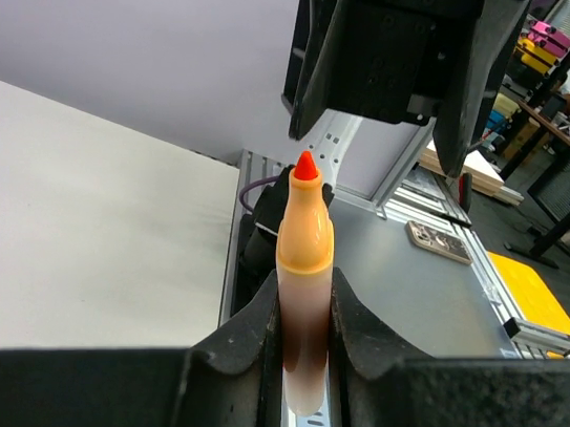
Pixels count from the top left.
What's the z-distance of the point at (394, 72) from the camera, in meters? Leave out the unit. 0.191
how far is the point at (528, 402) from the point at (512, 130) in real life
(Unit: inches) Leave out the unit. 186.2
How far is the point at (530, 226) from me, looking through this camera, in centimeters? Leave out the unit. 383.2
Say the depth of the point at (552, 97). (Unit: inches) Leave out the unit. 139.2
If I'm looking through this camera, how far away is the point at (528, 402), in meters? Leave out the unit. 0.030
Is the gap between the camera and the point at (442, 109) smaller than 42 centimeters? Yes.
